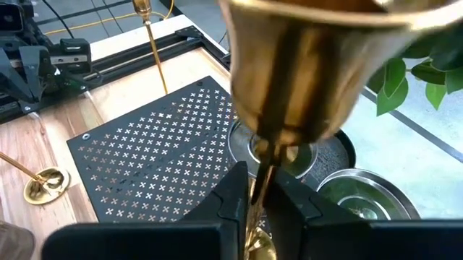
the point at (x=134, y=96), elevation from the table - 0.0 cm.
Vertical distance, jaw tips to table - 29.7 cm.
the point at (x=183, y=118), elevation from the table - 13.8 cm.
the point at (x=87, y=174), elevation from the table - 14.1 cm.
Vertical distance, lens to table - 39.7 cm.
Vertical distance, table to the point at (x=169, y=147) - 14.1 cm.
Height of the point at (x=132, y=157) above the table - 14.1 cm.
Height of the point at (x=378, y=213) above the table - 23.3 cm.
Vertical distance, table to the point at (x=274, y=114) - 34.5 cm.
